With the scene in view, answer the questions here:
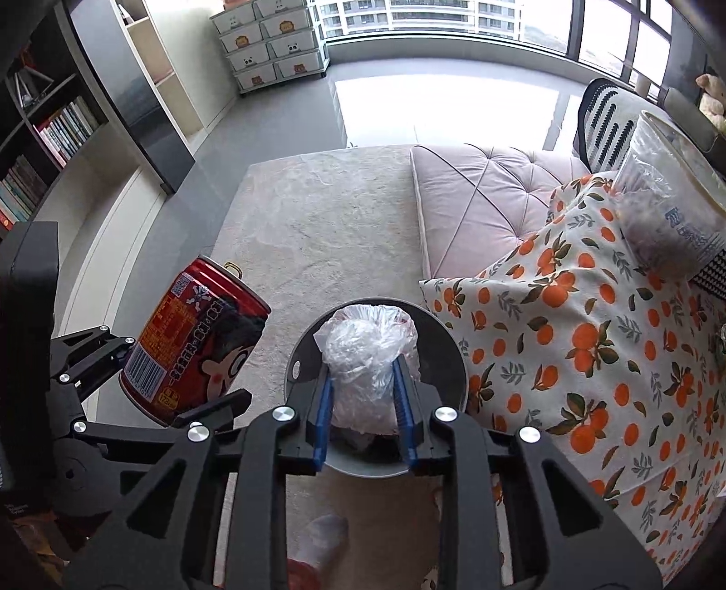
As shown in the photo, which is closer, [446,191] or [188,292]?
[188,292]

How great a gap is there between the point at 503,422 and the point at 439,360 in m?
0.126

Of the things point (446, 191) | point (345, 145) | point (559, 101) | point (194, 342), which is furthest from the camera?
point (559, 101)

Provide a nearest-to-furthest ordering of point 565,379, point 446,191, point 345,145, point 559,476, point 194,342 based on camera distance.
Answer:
point 559,476
point 194,342
point 565,379
point 446,191
point 345,145

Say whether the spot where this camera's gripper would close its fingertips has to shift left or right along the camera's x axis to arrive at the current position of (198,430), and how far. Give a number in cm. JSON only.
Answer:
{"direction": "left", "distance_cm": 5.0}

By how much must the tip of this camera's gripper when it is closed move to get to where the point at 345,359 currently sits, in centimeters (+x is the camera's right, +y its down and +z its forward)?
(-0.8, -0.8, -1.4)

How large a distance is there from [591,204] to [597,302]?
139 millimetres

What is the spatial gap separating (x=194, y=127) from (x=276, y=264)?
1347 mm

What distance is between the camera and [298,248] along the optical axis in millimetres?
779

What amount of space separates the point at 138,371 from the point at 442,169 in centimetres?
78.3

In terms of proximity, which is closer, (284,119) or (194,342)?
(194,342)

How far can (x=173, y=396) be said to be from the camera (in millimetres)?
108

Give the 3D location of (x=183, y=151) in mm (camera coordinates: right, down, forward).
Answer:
(-935, -731, 1100)

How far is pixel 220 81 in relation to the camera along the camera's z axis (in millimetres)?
1343

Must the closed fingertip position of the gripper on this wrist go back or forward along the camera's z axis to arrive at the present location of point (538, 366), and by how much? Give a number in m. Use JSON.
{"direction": "forward", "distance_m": 0.096}

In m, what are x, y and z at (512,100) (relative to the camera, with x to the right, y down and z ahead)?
(0.888, -1.128, 1.185)

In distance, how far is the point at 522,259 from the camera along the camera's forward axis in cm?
32.9

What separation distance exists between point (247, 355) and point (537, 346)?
254mm

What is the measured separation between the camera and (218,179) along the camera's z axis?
1.077m

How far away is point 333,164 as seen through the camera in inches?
36.95

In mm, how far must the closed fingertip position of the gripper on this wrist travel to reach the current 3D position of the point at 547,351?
194

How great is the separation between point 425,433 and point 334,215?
79.5 cm

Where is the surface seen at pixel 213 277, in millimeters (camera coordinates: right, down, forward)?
(-76, -8, 128)

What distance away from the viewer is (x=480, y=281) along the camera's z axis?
12.97 inches

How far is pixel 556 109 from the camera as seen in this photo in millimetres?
1159

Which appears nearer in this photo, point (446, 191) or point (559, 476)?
point (559, 476)

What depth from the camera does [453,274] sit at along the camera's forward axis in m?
0.555
